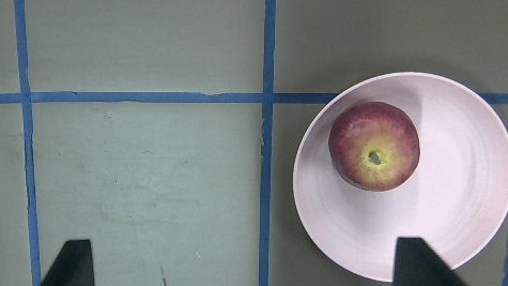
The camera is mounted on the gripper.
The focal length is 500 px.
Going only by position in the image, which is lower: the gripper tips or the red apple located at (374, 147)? The gripper tips are lower in the image.
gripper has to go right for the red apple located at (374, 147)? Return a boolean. True
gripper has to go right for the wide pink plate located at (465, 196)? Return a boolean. True
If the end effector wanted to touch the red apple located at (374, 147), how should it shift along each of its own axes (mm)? Shift 121 millimetres right, 29 millimetres down and 254 millimetres forward.
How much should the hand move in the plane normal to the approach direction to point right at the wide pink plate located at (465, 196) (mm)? You'd move 227 millimetres right and 90 millimetres down.
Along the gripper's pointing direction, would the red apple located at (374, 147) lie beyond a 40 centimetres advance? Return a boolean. False
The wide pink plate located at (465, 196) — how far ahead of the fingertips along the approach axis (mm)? Estimated 309 millimetres.
